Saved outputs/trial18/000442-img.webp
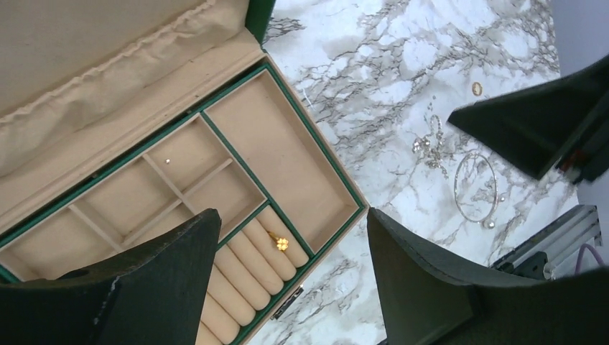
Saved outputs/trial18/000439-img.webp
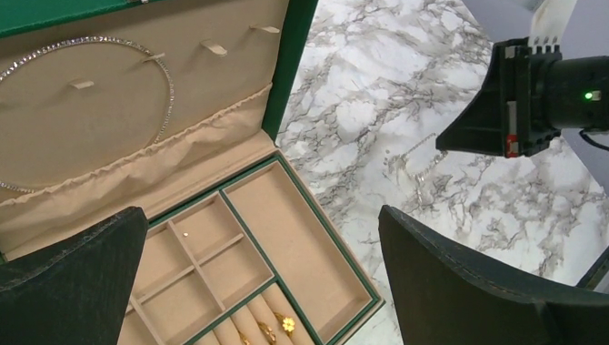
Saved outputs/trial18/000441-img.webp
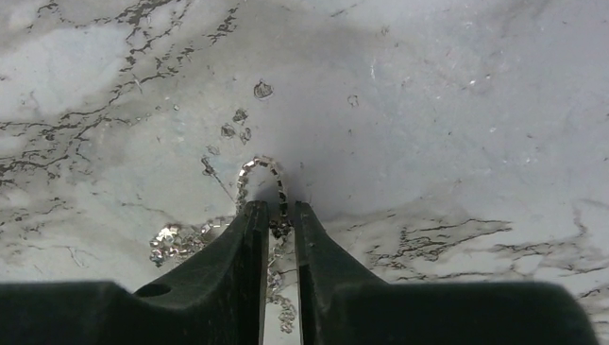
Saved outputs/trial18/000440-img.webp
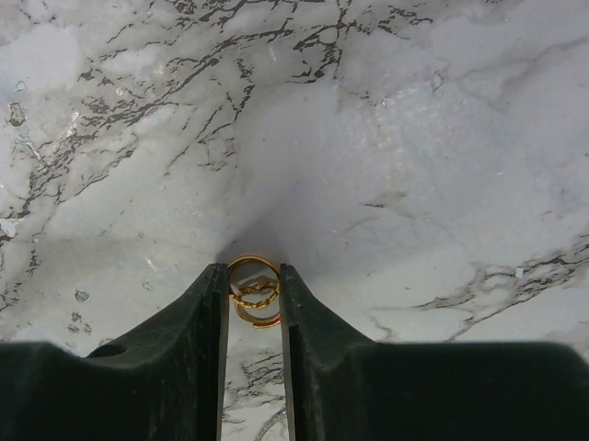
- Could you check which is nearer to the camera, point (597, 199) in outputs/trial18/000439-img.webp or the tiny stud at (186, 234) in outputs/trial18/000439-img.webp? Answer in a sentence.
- Measured from the camera, the closer of point (597, 199) in outputs/trial18/000439-img.webp and the tiny stud at (186, 234) in outputs/trial18/000439-img.webp is the tiny stud at (186, 234) in outputs/trial18/000439-img.webp.
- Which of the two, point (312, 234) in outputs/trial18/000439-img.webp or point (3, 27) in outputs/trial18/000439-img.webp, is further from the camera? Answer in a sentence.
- Of point (312, 234) in outputs/trial18/000439-img.webp and point (3, 27) in outputs/trial18/000439-img.webp, the camera is farther from point (312, 234) in outputs/trial18/000439-img.webp.
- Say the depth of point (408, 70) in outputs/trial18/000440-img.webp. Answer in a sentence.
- Measured from the camera, point (408, 70) in outputs/trial18/000440-img.webp is 4.8 inches away.
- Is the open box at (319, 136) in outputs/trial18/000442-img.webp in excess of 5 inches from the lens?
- Yes.
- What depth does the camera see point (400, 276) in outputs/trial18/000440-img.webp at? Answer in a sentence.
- In camera coordinates, point (400, 276) in outputs/trial18/000440-img.webp has a depth of 6.0 inches.
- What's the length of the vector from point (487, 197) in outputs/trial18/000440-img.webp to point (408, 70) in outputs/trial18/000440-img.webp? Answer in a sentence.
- The straight-line distance between point (487, 197) in outputs/trial18/000440-img.webp and point (408, 70) in outputs/trial18/000440-img.webp is 2.0 inches.
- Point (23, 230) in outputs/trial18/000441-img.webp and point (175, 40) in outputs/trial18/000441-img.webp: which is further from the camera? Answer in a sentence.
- As for point (23, 230) in outputs/trial18/000441-img.webp and point (175, 40) in outputs/trial18/000441-img.webp, the farther away is point (23, 230) in outputs/trial18/000441-img.webp.
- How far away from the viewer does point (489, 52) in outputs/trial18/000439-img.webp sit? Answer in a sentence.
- Seen from the camera, point (489, 52) in outputs/trial18/000439-img.webp lies at a depth of 27.8 inches.
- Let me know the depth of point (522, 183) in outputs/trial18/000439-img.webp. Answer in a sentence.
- The camera sees point (522, 183) in outputs/trial18/000439-img.webp at a depth of 23.4 inches.
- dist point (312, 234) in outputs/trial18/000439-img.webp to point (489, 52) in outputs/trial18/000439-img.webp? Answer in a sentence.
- The Euclidean distance from point (312, 234) in outputs/trial18/000439-img.webp to point (489, 52) in outputs/trial18/000439-img.webp measures 21.3 inches.
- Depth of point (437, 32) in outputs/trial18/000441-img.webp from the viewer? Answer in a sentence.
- The image puts point (437, 32) in outputs/trial18/000441-img.webp at a depth of 4.6 inches.
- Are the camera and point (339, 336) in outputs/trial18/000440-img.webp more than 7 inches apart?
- No.
